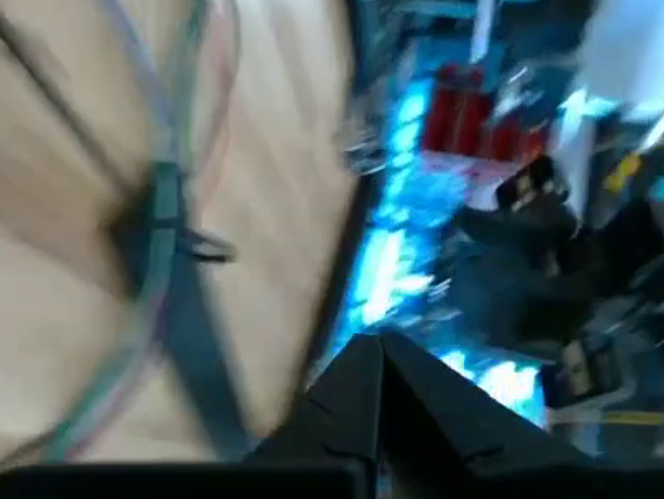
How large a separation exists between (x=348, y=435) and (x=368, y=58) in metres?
0.563

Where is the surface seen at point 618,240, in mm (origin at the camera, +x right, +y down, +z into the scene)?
(187, -6, 342)

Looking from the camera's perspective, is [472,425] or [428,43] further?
[428,43]

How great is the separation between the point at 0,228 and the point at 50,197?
0.078ft

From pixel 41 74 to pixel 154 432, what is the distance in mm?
222

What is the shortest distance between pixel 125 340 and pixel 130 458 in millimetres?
82

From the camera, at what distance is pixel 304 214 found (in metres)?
0.530

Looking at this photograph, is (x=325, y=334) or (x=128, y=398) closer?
(x=128, y=398)

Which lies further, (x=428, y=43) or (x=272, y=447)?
(x=428, y=43)

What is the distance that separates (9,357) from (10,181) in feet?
0.223

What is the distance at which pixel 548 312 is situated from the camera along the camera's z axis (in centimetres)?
33.1

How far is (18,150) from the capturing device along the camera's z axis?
189 mm

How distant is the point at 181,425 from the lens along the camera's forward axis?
0.361 m

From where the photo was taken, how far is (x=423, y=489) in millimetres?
74

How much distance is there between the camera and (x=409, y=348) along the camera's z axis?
0.309 feet

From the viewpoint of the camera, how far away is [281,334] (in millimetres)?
543

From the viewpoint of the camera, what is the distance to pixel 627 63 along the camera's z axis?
3452mm

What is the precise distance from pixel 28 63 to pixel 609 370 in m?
0.323

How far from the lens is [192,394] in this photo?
0.368 metres

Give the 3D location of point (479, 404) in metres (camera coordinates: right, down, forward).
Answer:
(0.020, 0.021, 0.071)

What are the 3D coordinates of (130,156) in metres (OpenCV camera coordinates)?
(-0.094, -0.043, 0.248)

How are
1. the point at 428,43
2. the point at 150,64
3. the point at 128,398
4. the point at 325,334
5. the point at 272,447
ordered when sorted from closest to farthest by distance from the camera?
the point at 272,447 < the point at 150,64 < the point at 128,398 < the point at 325,334 < the point at 428,43

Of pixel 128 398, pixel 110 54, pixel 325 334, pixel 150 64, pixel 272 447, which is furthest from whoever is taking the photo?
pixel 325 334
